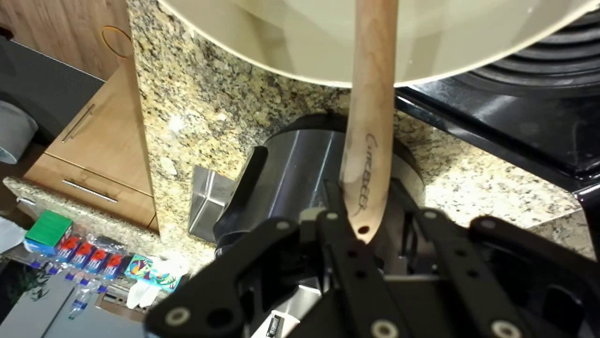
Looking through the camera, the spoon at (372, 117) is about 15.9 cm away.
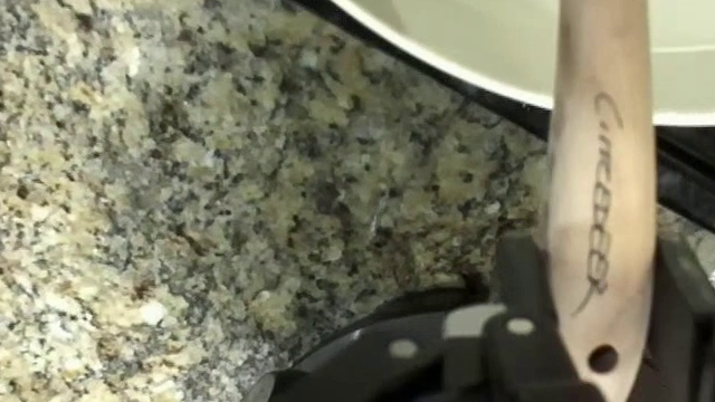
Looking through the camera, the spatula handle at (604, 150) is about 15.7 cm away.
